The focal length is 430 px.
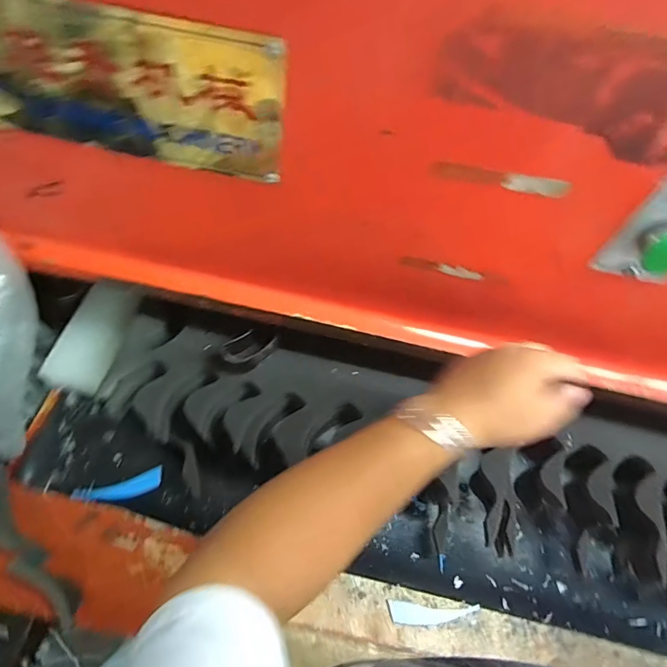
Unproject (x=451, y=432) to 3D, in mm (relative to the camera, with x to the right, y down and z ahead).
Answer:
(83, 71, 304)

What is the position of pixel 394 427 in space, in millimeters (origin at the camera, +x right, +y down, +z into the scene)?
(44, 70, 313)

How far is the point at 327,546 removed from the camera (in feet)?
0.957

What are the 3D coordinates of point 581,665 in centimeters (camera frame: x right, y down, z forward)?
(26.0, 34.9, 44.3)

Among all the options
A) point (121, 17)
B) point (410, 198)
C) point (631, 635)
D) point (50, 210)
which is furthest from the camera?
point (631, 635)

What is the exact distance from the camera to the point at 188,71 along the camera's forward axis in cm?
29.5

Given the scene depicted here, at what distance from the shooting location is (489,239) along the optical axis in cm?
39.1

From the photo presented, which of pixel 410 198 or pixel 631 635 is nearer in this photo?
pixel 410 198

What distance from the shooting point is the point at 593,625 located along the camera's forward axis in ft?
1.541

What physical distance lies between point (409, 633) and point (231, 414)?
29.8 cm

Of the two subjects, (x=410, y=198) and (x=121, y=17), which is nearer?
(x=121, y=17)

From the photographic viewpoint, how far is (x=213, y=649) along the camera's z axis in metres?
0.207

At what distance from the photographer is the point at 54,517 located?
0.437m

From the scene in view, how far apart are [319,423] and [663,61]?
1.288 feet

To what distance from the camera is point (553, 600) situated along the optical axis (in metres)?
0.482

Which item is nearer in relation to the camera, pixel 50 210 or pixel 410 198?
pixel 410 198

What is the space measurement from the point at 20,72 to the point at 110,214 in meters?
0.126

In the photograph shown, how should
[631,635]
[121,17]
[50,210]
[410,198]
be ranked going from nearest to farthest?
[121,17], [410,198], [50,210], [631,635]

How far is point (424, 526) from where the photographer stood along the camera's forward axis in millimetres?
512

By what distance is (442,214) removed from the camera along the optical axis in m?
0.370

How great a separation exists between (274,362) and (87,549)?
0.932ft

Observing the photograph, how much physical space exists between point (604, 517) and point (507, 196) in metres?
0.352

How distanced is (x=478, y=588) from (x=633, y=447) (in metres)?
0.489
